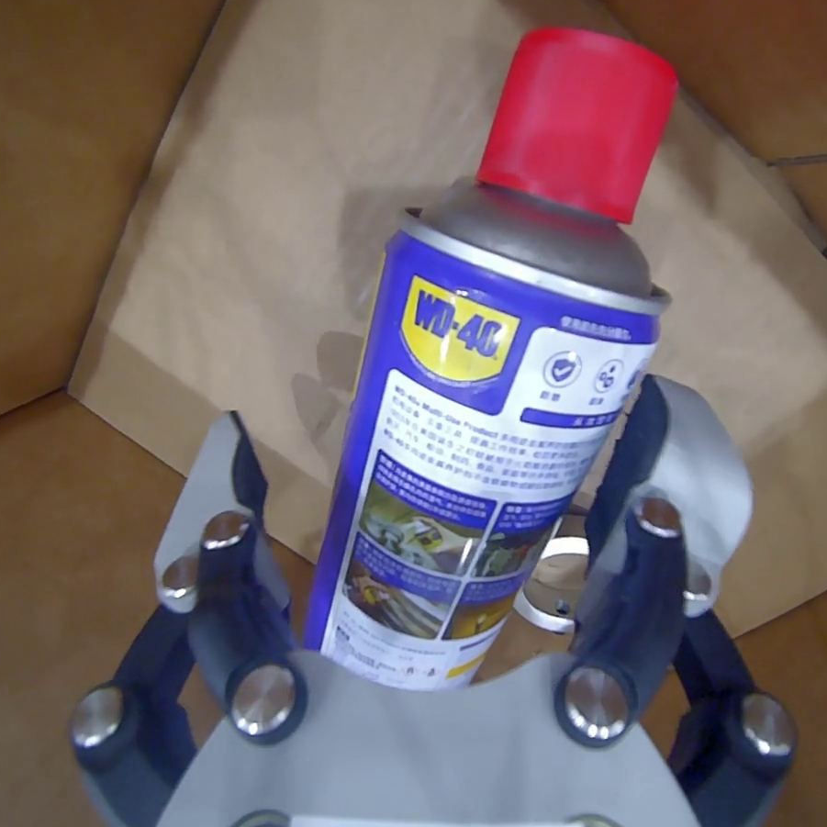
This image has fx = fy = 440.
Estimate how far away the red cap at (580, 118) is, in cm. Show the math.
True span ≈ 2.8 cm
Opposite edges: (556, 201), (605, 36)
Span in the image = √((605 - 556)² + (201 - 36)²) = 172 px
Depth = focal length · true span / span in the image = 440 · 2.8 / 172 = 7.2 cm
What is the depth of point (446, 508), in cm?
9.4
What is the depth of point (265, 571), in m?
0.08
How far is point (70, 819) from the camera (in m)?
0.10
